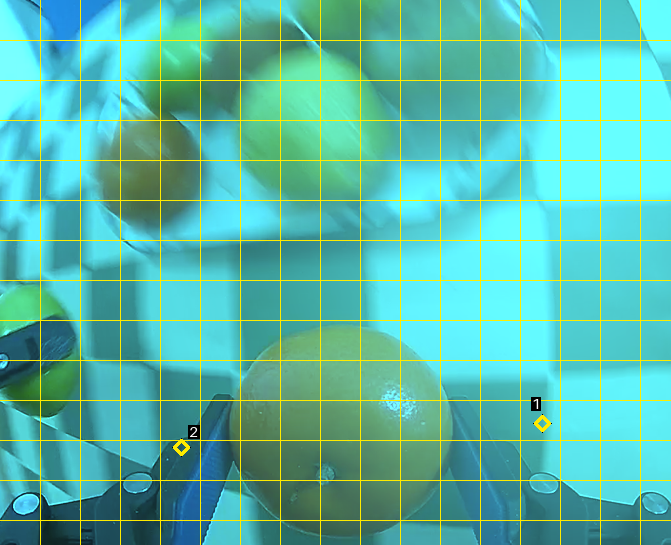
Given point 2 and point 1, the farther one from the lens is point 1.
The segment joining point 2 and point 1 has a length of 13cm.
